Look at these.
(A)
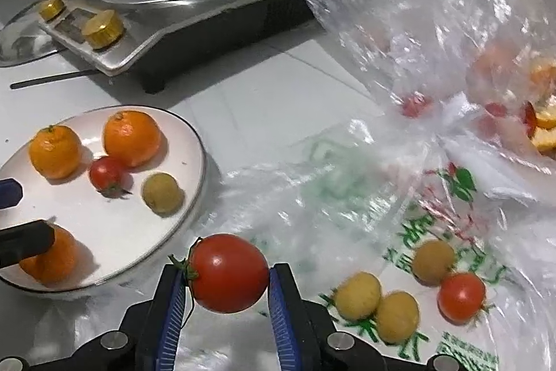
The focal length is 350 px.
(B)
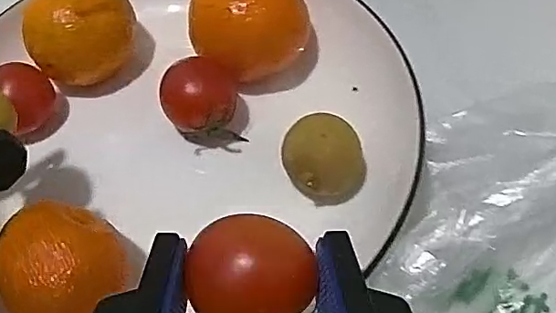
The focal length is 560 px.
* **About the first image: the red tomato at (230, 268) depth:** 11.0 centimetres.
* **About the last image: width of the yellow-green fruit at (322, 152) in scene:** 2.5 centimetres.
